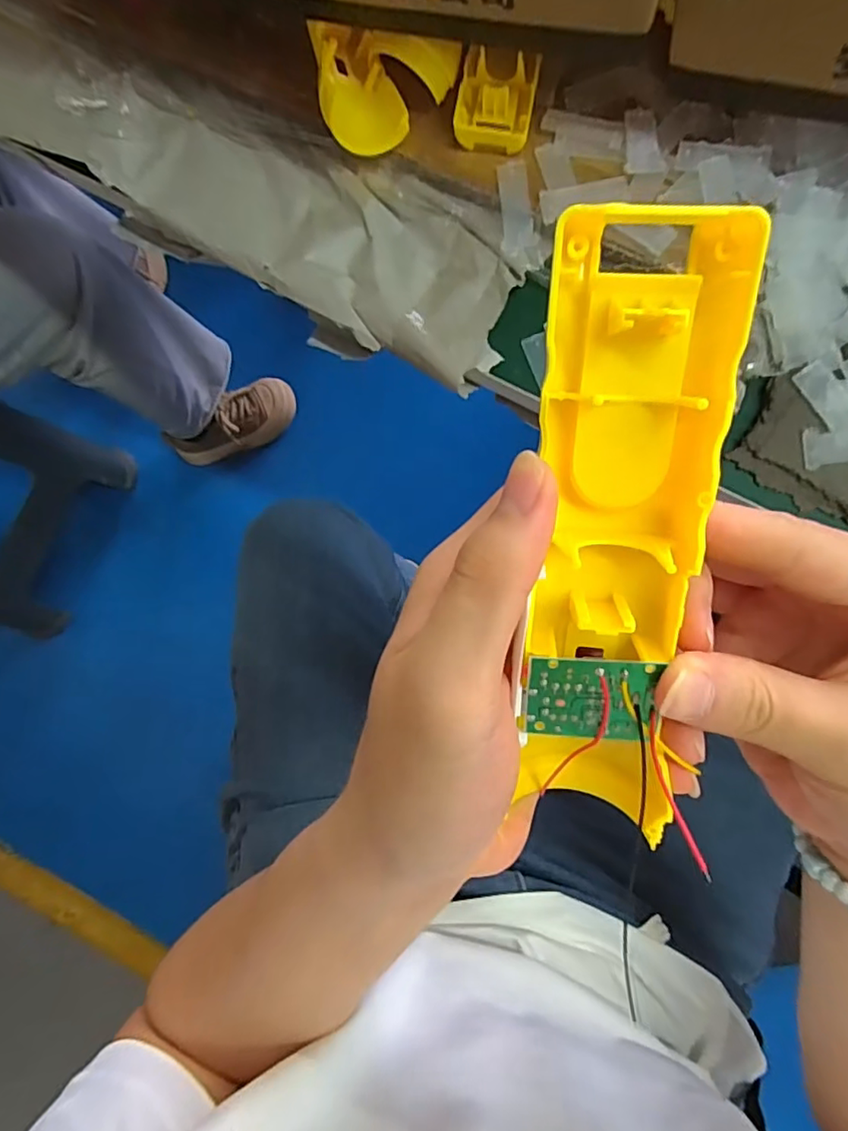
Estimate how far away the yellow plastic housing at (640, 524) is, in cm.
14.6
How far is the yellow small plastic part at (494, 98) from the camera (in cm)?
32.1
